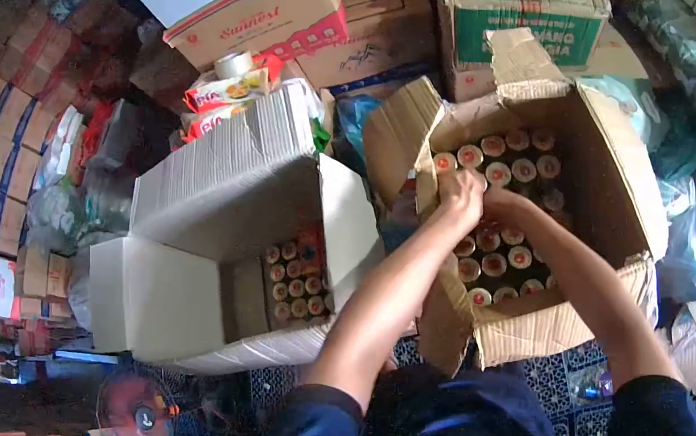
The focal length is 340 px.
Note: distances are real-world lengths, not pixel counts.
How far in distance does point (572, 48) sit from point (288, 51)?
72.8cm

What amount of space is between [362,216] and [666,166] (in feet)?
3.361

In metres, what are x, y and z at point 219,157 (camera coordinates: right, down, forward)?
(-0.244, -0.115, 0.606)

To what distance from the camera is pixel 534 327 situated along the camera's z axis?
1.272ft

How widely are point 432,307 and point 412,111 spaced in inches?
11.94

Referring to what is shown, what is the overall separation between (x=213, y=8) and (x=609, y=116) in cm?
85.6

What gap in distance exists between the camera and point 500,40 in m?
0.511

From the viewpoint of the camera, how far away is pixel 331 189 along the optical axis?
0.527m

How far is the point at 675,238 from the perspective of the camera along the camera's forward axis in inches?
34.06

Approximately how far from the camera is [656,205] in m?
0.393

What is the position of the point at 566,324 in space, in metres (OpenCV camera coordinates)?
(0.300, 0.147, 0.389)

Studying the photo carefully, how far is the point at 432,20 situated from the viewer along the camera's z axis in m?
0.866

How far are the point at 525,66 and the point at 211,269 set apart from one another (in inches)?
36.23

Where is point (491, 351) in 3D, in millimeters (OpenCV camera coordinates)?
(194, 184, 416)

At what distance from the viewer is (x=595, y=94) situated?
444 millimetres

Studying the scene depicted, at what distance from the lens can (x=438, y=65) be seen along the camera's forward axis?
3.076ft

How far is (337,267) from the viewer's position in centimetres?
47.3
